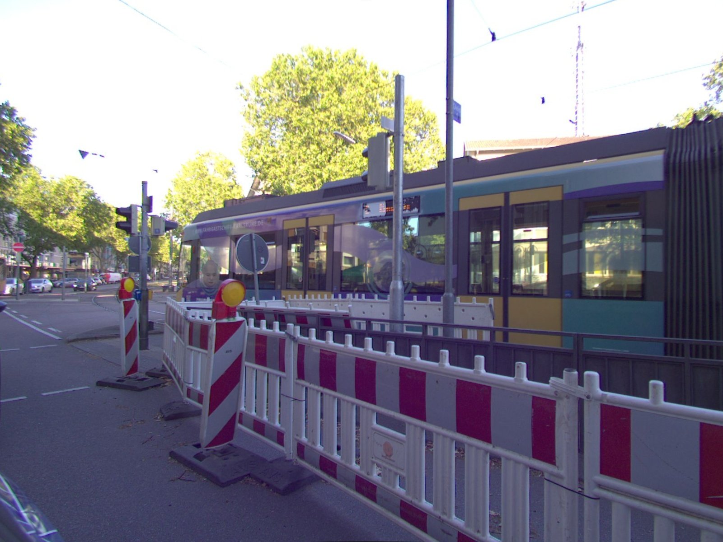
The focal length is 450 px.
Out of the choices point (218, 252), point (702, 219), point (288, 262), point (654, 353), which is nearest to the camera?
point (702, 219)

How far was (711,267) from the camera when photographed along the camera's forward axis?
4775 millimetres

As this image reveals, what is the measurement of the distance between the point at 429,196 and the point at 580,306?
2.77 metres

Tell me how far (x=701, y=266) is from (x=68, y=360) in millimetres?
9722

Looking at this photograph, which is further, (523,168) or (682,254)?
(523,168)

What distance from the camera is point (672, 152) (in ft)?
17.3

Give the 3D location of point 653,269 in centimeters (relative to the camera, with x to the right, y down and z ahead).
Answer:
(337, -1, 514)

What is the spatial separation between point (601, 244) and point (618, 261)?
0.28 metres

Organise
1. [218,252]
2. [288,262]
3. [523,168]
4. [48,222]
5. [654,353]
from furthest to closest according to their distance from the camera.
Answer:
[48,222] > [218,252] > [288,262] > [523,168] > [654,353]

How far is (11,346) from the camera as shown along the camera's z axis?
9.91 meters

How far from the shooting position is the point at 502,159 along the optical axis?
6.60 meters

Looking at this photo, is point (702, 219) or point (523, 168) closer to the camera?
point (702, 219)

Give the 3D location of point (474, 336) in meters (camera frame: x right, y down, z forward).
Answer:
(1.45, 0.81, 5.73)

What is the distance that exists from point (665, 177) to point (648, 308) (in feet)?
4.88

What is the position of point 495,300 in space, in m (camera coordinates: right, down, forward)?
(1.71, 0.37, 5.74)

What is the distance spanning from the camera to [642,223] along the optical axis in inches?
208

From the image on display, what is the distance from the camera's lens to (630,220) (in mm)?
5354

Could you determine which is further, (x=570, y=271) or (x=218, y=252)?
(x=218, y=252)

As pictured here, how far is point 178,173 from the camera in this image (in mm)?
66493

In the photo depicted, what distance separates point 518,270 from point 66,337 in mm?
11057

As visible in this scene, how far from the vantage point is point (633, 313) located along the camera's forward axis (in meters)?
5.26

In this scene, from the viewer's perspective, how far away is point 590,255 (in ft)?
18.2

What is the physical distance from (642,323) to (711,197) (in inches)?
60.0
